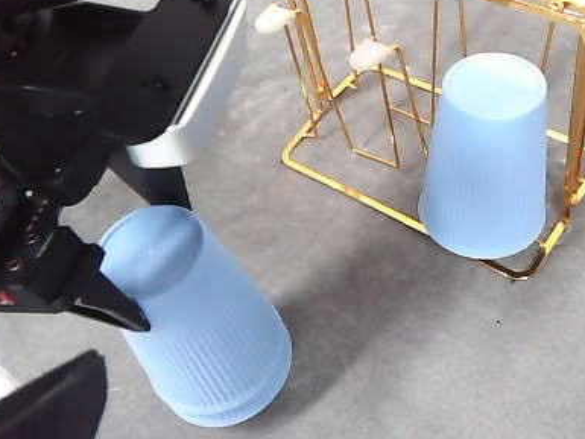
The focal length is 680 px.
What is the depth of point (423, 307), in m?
0.47
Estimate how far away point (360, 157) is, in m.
0.56
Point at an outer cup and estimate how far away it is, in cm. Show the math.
Pixel: (485, 184)
Edge pixels: (481, 257), (486, 54)
Apparent span = √((486 - 481)² + (257 - 54)²) = 203 px
Real span ≈ 12.0 cm
Depth = focal length · real span / apparent span = 680 · 12.0 / 203 = 40.2 cm
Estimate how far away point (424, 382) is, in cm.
43.4
